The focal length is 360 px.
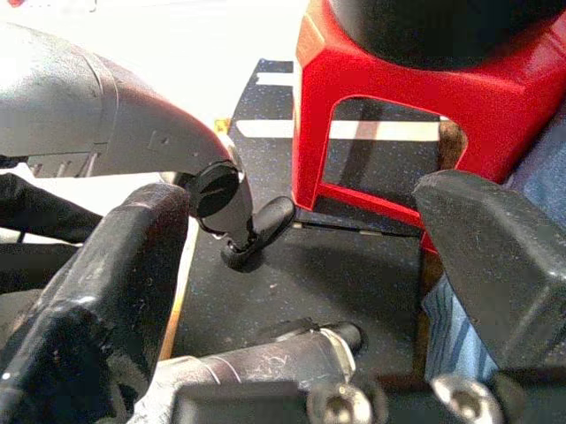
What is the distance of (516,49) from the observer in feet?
1.091

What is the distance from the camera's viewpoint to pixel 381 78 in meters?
0.386

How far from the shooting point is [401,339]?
65.2cm

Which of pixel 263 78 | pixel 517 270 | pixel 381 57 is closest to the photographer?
pixel 517 270

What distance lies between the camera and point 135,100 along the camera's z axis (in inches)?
10.79

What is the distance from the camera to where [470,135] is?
0.401 metres

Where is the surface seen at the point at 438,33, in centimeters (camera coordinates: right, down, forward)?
(13.1, -14.7, 29.7)

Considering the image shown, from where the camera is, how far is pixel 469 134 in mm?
402

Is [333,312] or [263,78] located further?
[263,78]

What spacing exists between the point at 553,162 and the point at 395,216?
0.366 meters

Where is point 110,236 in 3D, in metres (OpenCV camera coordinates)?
(-0.032, 0.005, 0.066)

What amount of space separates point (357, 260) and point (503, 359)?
0.656 meters

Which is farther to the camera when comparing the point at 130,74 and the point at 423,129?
the point at 423,129

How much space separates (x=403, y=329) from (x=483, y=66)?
18.97 inches

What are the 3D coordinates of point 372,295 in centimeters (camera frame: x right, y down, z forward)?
(17.5, 17.1, 68.7)

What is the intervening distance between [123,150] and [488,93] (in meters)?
0.343

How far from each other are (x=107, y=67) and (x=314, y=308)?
56.8cm

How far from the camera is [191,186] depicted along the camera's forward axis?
40.6 centimetres

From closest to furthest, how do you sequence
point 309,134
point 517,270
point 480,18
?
point 517,270 < point 480,18 < point 309,134

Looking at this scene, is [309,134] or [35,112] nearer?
[35,112]

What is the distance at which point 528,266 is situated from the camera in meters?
0.063

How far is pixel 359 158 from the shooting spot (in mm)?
793

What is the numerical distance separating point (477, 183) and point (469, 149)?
15.34 inches
